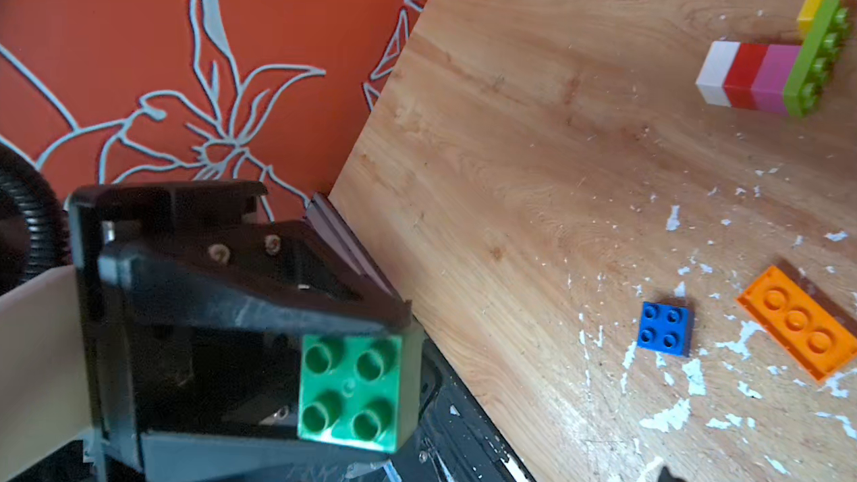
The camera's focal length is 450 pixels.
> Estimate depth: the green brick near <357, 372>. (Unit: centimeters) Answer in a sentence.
The depth of the green brick near <357, 372> is 12.2 centimeters.
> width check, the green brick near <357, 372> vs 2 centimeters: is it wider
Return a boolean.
true
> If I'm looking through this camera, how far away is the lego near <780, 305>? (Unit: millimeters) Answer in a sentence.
The lego near <780, 305> lies at roughly 291 millimeters from the camera.
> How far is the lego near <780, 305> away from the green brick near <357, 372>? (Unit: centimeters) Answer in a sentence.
The Euclidean distance from the lego near <780, 305> to the green brick near <357, 372> measures 28.0 centimeters.
